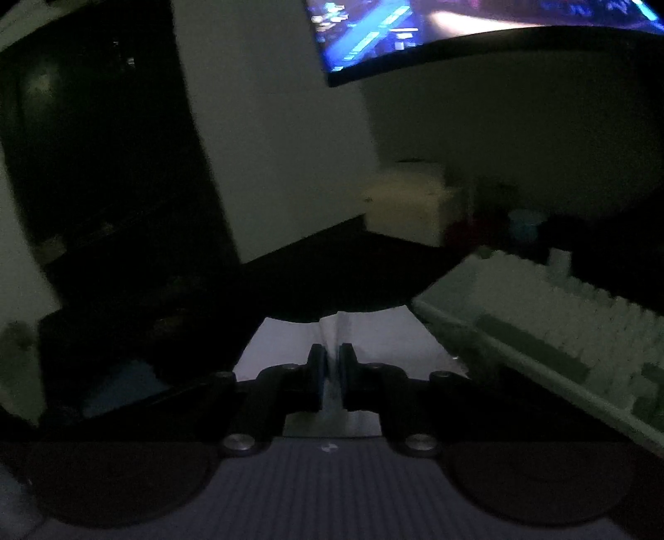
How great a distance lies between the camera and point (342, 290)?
1.308 ft

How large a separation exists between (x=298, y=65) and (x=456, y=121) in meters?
0.539

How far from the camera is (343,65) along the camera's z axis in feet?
0.936

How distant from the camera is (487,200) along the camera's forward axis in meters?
0.502

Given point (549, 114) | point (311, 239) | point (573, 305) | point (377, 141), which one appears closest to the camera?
point (573, 305)

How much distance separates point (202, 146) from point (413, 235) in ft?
3.075

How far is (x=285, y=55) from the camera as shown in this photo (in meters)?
0.772

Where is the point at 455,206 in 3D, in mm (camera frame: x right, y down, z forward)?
(190, -110, 440)

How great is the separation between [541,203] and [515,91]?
0.605 feet

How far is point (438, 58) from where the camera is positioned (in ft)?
0.668

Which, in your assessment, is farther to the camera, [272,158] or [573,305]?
[272,158]

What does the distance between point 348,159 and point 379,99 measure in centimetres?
20.9

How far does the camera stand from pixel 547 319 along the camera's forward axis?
9.16 inches

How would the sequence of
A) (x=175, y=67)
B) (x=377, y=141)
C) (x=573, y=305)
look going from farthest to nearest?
(x=175, y=67), (x=377, y=141), (x=573, y=305)

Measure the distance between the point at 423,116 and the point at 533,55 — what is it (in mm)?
263

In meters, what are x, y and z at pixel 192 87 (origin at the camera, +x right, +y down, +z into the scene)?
(-0.494, -0.692, 0.898)

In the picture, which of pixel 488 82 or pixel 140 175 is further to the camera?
pixel 140 175

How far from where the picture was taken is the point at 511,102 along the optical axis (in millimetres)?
375

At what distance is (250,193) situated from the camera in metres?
1.141

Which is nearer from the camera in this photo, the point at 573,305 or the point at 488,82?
the point at 573,305

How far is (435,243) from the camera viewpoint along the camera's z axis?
1.445ft

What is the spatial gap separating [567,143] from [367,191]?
1.116 ft

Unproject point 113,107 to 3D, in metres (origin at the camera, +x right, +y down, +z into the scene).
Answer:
(-0.882, -0.700, 0.912)
